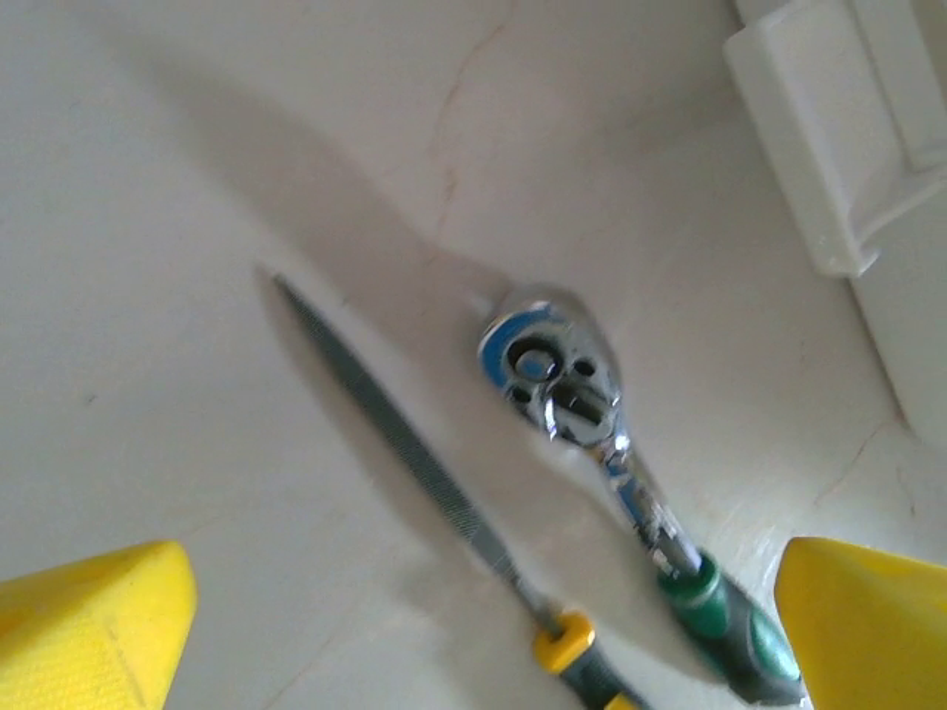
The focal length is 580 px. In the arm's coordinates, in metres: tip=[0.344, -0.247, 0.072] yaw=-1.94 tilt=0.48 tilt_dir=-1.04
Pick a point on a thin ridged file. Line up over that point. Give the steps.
Thin ridged file: at (415, 443)
Where the gripper would land: (420, 483)
Error right in the picture ≈ 0.000 m
Error up in the picture ≈ 0.009 m
Picture right, in the arm's axes = (cos(yaw), sin(yaw)) = (cos(-1.94), sin(-1.94)) = (-0.361, -0.933)
Picture up, in the arm's axes = (-sin(yaw), cos(yaw)) = (0.933, -0.361)
Move = error right × picture right + error up × picture up = 0.000 × (-0.361, -0.933) + 0.009 × (0.933, -0.361) = (0.008, -0.003) m
Goal = tip + move = (0.344, -0.247) + (0.008, -0.003) = (0.352, -0.250) m
Length of the move = √(0.008² + (-0.003)²) = 0.009 m
Lined up to begin with (within 0.02 m)? 0.009 < 0.02, so yes
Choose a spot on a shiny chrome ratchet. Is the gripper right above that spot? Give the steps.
Shiny chrome ratchet: at (571, 400)
Where the gripper would land: (420, 483)
Error right in the picture ≈ 0.033 m
Error up in the picture ≈ 0.020 m
Picture right, in the arm's axes = (cos(yaw), sin(yaw)) = (cos(-1.94), sin(-1.94)) = (-0.361, -0.933)
Picture up, in the arm's axes = (-sin(yaw), cos(yaw)) = (0.933, -0.361)
Move = error right × picture right + error up × picture up = 0.033 × (-0.361, -0.933) + 0.020 × (0.933, -0.361) = (0.007, -0.038) m
Goal = tip + move = (0.344, -0.247) + (0.007, -0.038) = (0.351, -0.285) m
Length of the move = √(0.007² + (-0.038)²) = 0.039 m
Lined up (within 0.02 m)? 0.039 ≥ 0.02, so no
